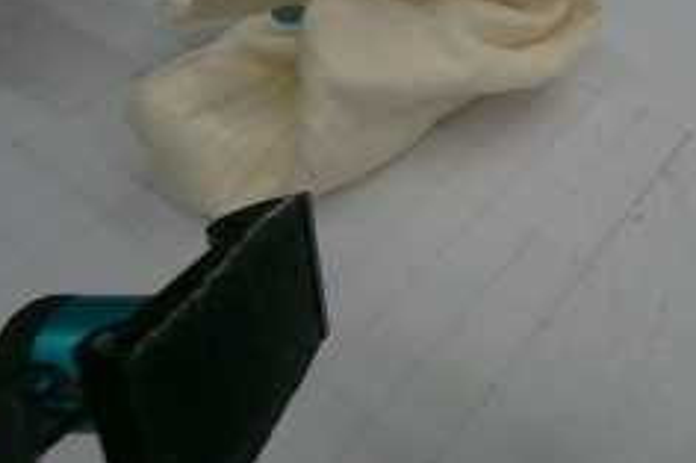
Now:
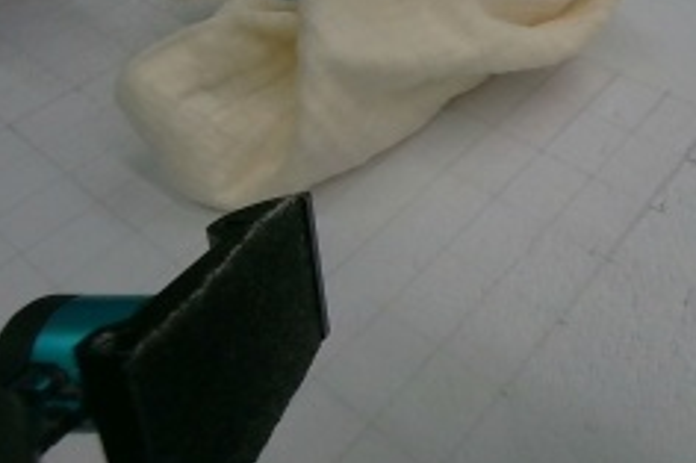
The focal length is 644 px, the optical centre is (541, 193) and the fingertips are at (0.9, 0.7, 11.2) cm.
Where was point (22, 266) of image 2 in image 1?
[34, 276]
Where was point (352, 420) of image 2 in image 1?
[352, 415]
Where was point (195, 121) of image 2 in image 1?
[201, 139]
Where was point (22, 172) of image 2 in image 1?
[31, 187]
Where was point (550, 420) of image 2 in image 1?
[536, 413]
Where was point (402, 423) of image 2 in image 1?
[399, 417]
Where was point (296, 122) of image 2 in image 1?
[298, 139]
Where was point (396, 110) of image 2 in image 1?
[391, 128]
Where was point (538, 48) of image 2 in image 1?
[523, 70]
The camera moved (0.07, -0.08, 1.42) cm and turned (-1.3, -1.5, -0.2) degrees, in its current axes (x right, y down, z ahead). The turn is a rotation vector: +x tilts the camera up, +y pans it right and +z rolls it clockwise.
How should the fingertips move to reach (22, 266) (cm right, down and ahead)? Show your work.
Same point in image 1: (34, 276)
Lens distortion: small
Corrected for the turn = (34, 276) rotated by (1.3, 1.5, 0.2) degrees = (62, 258)
Disparity in x = 62 - 22 = 40 px
Pixels from centre = 62 - 541 = -479 px
Depth = (focal length * move right - pixels from centre * move ahead) / disparity = (644 * 0.07 - (-479) * 1.42) / 40 = (45.08 - (-680.18)) / 40 = 725.26 / 40 = 18.1 cm
Right of the camera: about -14.8 cm
Down from the camera: about 2.1 cm
From the fingertips = (right, down, depth) - fingertips = (-14.8, 2.1, 18.1) - (0.9, 0.7, 11.2) = (-15.7, 1.4, 6.9) cm
Between the fingers? no
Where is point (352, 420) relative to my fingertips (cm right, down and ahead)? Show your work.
Same point in image 1: (352, 415)
Lens distortion: small
Corrected for the turn = (352, 415) rotated by (1.3, 1.5, 0.2) degrees = (371, 397)
Disparity in y = 397 - 420 = -23 px
Pixels from centre = 397 - 193 = 204 px
Depth = (focal length * move down - pixels from centre * move ahead) / disparity = (644 * (-0.08) - 204 * 1.42) / (-23) = (-51.52 - 289.68) / (-23) = -341.2 / (-23) = 14.8 cm
Right of the camera = (x - centre x) * depth / focal length = (352 - 541) * 14.8 / 644 = -4.3 cm
Down from the camera = (y - centre y) * depth / focal length = (420 - 193) * 14.8 / 644 = 5.2 cm
From the fingertips = (right, down, depth) - fingertips = (-4.3, 5.2, 14.8) - (0.9, 0.7, 11.2) = (-5.2, 4.5, 3.6) cm
Between the fingers? no
